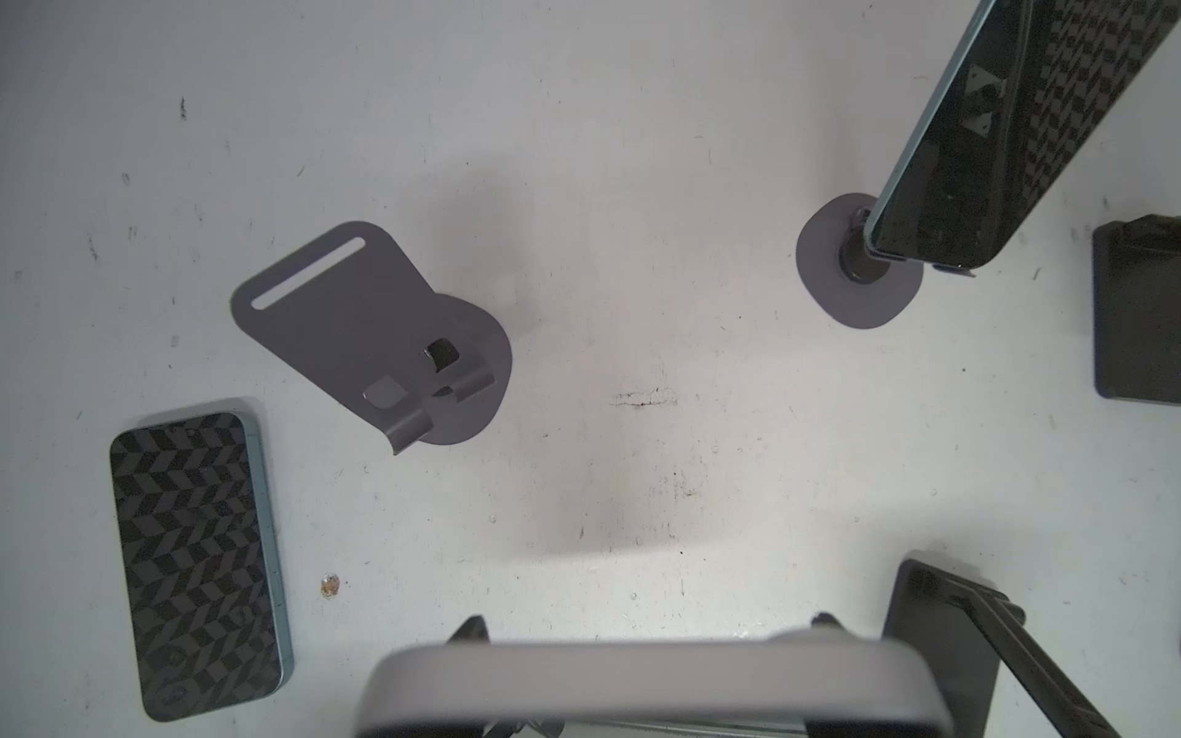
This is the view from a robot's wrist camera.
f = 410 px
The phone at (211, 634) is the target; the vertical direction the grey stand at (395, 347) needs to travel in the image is down.
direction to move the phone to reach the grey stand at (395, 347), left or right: right
